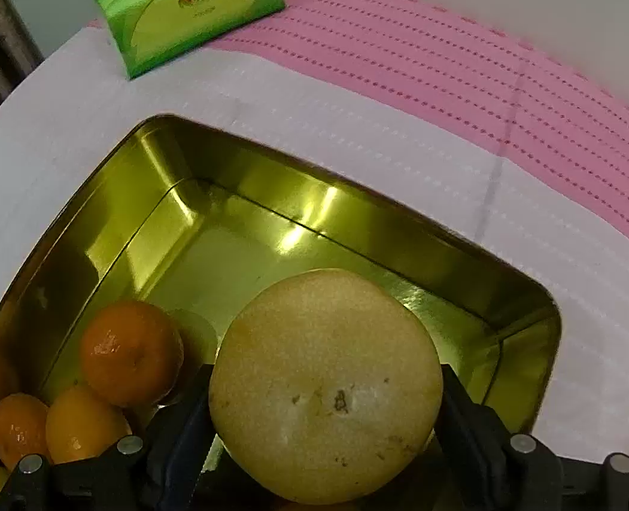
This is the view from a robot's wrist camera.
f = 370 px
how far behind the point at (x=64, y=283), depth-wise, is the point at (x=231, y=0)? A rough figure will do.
roughly 8 cm

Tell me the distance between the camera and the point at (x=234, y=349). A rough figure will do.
roughly 9 cm

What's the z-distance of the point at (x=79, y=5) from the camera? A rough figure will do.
roughly 46 cm

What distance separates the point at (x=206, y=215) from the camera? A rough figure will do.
roughly 17 cm

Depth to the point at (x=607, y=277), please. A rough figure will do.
roughly 15 cm

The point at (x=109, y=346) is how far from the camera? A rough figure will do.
roughly 11 cm

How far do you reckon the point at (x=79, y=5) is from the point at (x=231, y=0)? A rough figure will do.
roughly 53 cm

